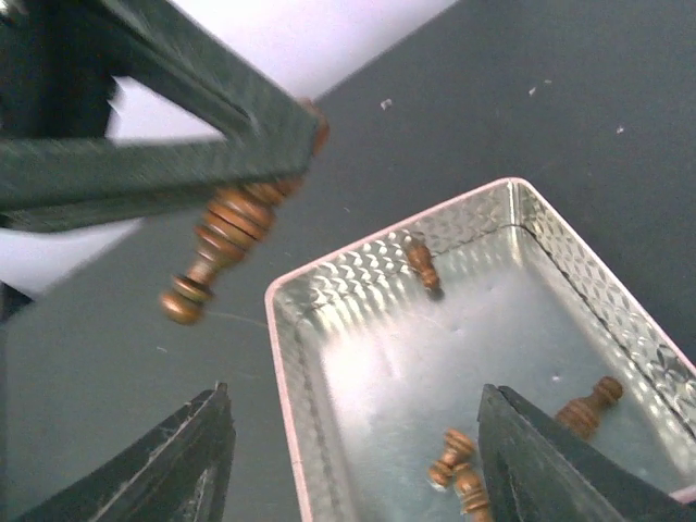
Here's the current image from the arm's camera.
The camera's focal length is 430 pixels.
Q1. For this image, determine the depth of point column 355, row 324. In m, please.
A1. 0.285 meters

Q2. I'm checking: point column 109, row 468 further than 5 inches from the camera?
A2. no

